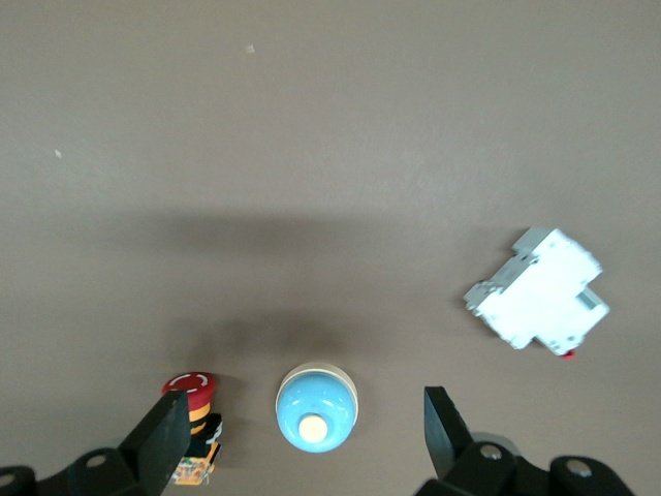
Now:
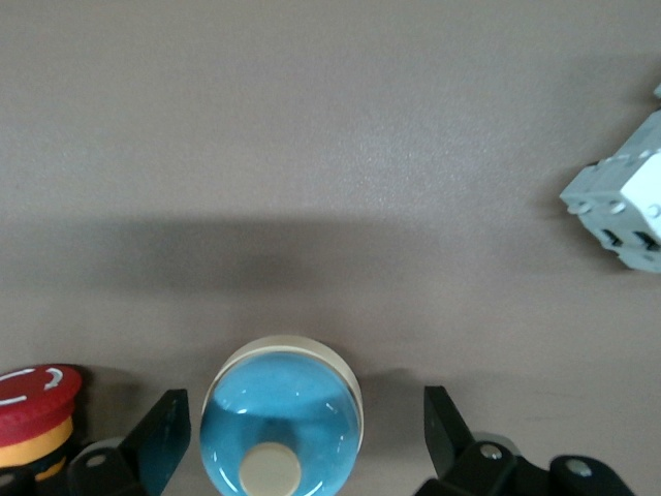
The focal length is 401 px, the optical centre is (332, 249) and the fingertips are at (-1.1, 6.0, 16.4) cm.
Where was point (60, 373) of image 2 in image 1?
[205, 378]
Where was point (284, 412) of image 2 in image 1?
[319, 401]
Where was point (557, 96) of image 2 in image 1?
[461, 246]
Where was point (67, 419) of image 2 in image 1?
[210, 400]
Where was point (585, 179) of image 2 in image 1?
[473, 291]
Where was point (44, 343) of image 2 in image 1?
[194, 361]
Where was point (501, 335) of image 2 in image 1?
[431, 366]
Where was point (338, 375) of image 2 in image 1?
[345, 384]
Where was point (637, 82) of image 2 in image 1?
[502, 240]
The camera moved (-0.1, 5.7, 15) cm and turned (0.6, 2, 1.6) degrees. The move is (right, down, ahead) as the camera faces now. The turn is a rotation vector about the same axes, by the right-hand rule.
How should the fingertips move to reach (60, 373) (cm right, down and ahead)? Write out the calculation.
Same point in image 1: (205, 378)
Lens distortion: small
Corrected for the turn = (205, 378) rotated by (-0.6, -2, -1.6) degrees = (193, 388)
Shift in x = 193 - 60 = 133 px
Pixels from centre = 193 - 332 = -139 px
Depth = (focal length × move right - pixels from centre × move ahead) / shift = (401 × (-0.1) - (-139) × 15) / 133 = (-40.1 - (-2085)) / 133 = 2044.9 / 133 = 15.4 cm
Right of the camera = (x - centre x) × depth / focal length = (60 - 332) × 15.4 / 401 = -10.4 cm
Down from the camera = (y - centre y) × depth / focal length = (373 - 249) × 15.4 / 401 = 4.8 cm
Offset = (right, down, depth) - fingertips = (-10.4, 4.8, 15.4) - (-1.1, 6.0, 16.4) = (-9.3, -1.2, -1.0) cm
If I closed now, would that point be between the fingertips? no
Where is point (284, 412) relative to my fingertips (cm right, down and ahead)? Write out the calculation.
Same point in image 1: (319, 401)
Lens distortion: small
Corrected for the turn = (319, 401) rotated by (-0.6, -2, -1.6) degrees = (309, 407)
Shift in x = 309 - 284 = 25 px
Pixels from centre = 309 - 332 = -23 px
Depth = (focal length × move right - pixels from centre × move ahead) / shift = (401 × (-0.1) - (-23) × 15) / 25 = (-40.1 - (-345)) / 25 = 304.9 / 25 = 12.2 cm
Right of the camera = (x - centre x) × depth / focal length = (284 - 332) × 12.2 / 401 = -1.5 cm
Down from the camera = (y - centre y) × depth / focal length = (412 - 249) × 12.2 / 401 = 5.0 cm
Offset = (right, down, depth) - fingertips = (-1.5, 5.0, 12.2) - (-1.1, 6.0, 16.4) = (-0.4, -1.0, -4.2) cm
If I closed now, would that point be between the fingertips? maybe
